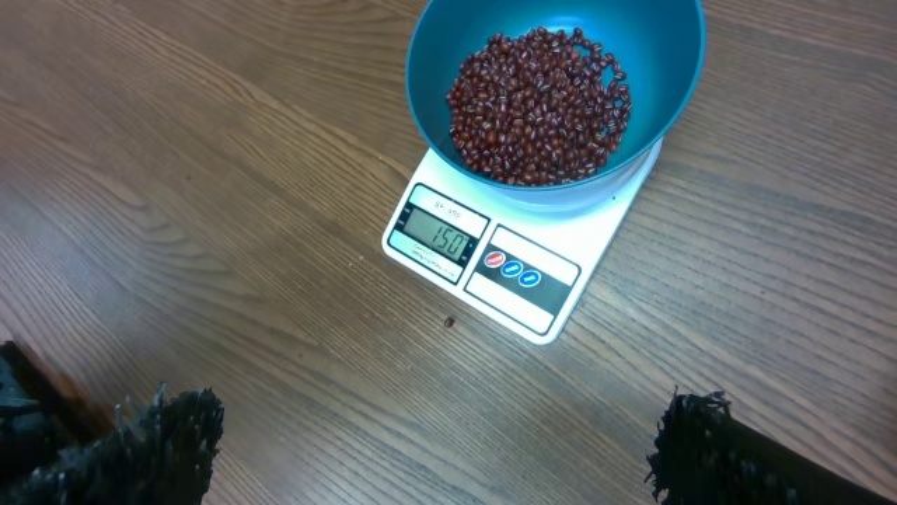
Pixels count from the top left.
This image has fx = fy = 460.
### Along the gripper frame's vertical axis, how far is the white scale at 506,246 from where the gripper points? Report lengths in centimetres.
You'd move 6.2 cm down.

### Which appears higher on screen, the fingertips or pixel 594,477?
In the frame, the fingertips appear higher than pixel 594,477.

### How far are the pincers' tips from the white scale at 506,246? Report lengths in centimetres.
It measures 24.2 cm.

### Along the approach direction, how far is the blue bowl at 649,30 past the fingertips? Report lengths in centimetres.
The blue bowl at 649,30 is 24.5 cm ahead.

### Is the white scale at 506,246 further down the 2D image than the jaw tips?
No.

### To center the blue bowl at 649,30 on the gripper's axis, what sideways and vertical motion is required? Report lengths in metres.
It's 0.127 m to the right and 0.080 m up.

